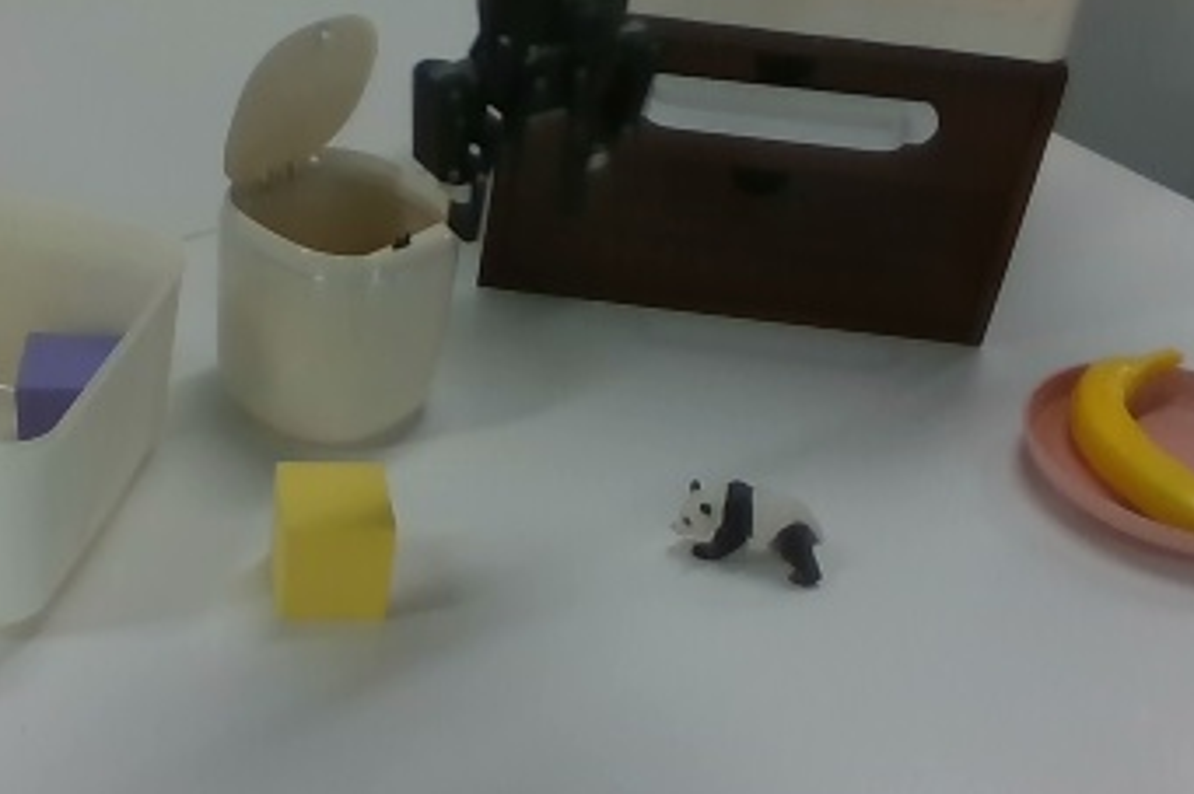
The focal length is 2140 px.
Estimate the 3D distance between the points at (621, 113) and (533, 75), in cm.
8.3
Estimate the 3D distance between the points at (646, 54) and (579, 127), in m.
0.054
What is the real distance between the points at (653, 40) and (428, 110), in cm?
12.7
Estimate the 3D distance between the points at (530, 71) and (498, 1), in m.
0.043
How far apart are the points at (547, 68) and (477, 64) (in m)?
0.036
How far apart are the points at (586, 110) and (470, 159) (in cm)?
6.7
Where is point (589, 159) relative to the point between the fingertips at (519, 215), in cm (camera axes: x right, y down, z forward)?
3.5, -2.8, -1.1
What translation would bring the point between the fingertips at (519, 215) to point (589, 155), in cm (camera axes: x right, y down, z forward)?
3.5, -3.0, -1.2
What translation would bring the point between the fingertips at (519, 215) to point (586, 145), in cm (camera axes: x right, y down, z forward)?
3.4, -3.6, -1.0
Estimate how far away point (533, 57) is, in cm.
104.6
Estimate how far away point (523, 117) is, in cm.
105.8
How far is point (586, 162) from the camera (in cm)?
111.7
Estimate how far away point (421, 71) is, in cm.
104.0
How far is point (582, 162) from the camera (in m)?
1.119
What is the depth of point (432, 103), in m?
1.050
